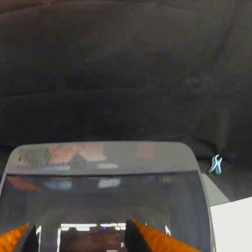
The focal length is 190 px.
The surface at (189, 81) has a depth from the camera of 0.710 meters.
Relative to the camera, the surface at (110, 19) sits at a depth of 0.502 meters.
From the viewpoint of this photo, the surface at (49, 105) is 0.673 meters away.
